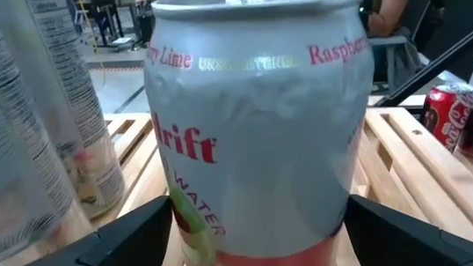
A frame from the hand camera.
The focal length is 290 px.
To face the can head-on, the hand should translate 1 cm left and 3 cm up.
